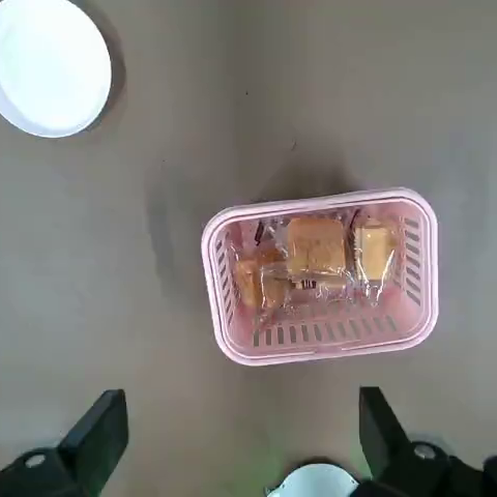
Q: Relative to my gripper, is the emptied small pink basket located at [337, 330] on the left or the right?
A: Right.
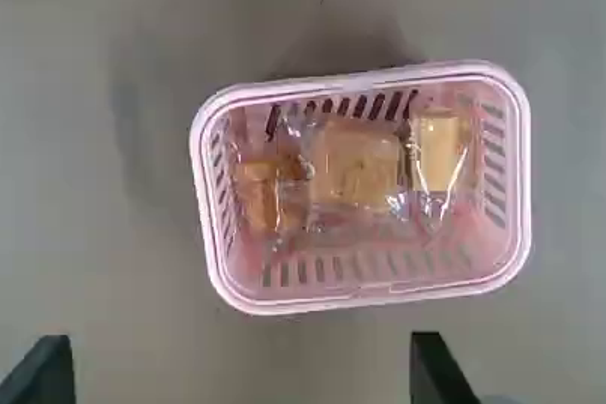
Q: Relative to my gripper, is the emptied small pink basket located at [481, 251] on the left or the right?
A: Right.
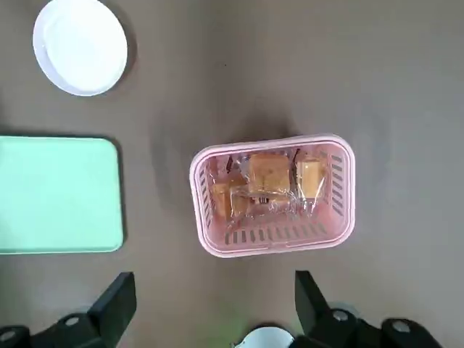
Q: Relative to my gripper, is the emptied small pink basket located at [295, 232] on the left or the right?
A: Right.
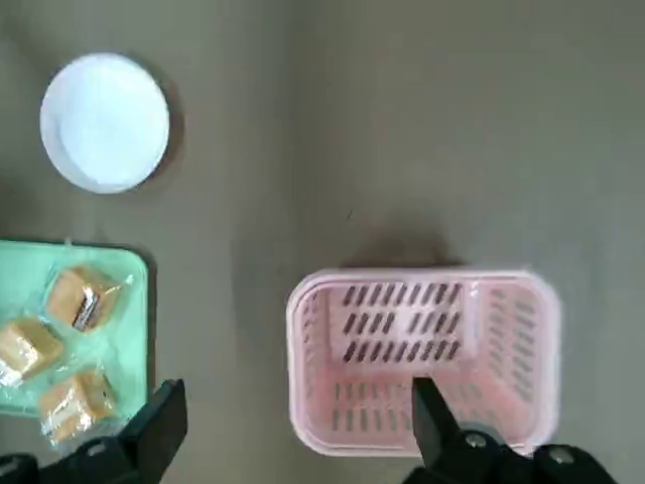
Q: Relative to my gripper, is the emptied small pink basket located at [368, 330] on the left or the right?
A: Right.
